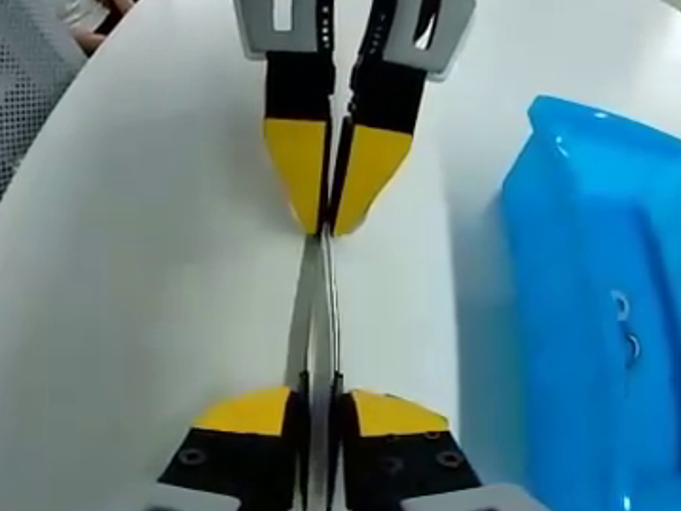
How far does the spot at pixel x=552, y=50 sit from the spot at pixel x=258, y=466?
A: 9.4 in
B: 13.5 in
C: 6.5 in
B: 13.5 in

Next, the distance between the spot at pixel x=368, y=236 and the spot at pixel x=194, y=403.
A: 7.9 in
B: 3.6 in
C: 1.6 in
B: 3.6 in

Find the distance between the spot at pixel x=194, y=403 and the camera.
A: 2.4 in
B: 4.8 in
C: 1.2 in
B: 4.8 in

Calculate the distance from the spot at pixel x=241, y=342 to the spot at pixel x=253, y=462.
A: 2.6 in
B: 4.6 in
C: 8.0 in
A: 2.6 in

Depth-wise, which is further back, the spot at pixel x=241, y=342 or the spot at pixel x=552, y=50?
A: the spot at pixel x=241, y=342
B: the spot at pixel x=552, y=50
B: the spot at pixel x=552, y=50

